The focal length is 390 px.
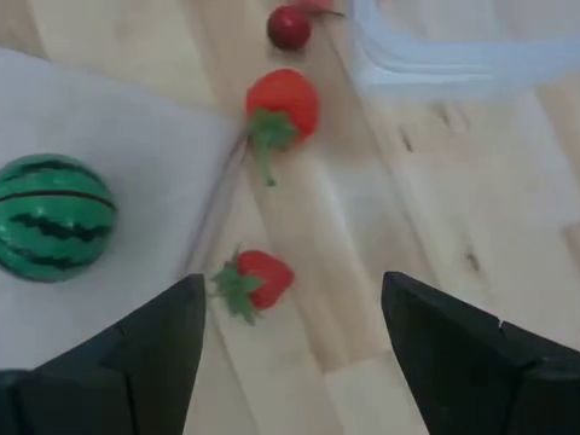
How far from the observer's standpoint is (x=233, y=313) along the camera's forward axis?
8.60 inches

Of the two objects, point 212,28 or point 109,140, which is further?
point 212,28

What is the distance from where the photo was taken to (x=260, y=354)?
21.7 centimetres

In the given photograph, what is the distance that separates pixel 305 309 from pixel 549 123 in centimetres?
17.7

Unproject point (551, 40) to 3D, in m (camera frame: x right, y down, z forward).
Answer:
(0.154, -0.104, 0.244)

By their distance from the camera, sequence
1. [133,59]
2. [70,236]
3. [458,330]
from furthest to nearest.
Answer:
[133,59]
[70,236]
[458,330]

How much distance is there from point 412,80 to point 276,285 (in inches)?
5.68

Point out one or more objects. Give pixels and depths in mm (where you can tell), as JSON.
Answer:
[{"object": "bigger strawberry", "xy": [280, 106], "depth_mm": 199}, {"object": "tub", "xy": [474, 50]}, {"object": "cherry", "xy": [289, 28], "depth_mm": 219}, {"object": "small strawberry", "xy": [254, 280], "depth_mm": 195}]

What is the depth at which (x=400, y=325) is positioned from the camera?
98 millimetres

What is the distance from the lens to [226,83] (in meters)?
0.232

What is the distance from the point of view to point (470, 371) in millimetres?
73

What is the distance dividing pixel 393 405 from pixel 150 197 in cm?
17.5

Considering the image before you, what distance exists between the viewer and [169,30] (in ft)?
0.765

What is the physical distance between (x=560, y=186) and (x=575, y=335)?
83 millimetres

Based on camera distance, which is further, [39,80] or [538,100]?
[538,100]

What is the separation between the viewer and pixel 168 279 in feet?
0.669

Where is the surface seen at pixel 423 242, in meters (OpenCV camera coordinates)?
(0.075, 0.014, 0.229)

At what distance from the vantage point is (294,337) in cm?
21.9
